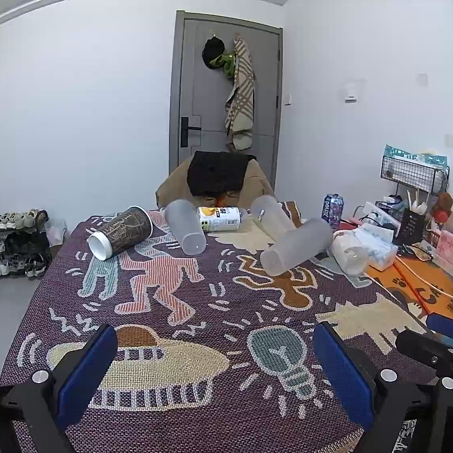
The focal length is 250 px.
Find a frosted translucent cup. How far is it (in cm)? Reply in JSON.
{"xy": [304, 242], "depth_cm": 48.4}
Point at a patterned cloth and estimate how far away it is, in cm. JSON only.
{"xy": [214, 408], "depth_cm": 22.6}
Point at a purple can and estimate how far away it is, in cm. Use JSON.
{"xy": [332, 204], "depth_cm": 67.3}
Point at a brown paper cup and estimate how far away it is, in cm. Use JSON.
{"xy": [132, 226], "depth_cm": 51.8}
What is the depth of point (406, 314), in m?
0.339
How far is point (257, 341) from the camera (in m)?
0.318
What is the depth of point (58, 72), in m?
1.160
